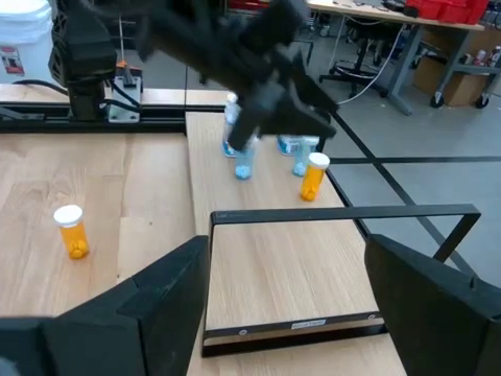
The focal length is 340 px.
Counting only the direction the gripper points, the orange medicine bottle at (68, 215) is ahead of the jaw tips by 21.7 centimetres.
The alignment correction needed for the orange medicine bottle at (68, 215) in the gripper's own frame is 20.2 centimetres left and 9.0 centimetres down.
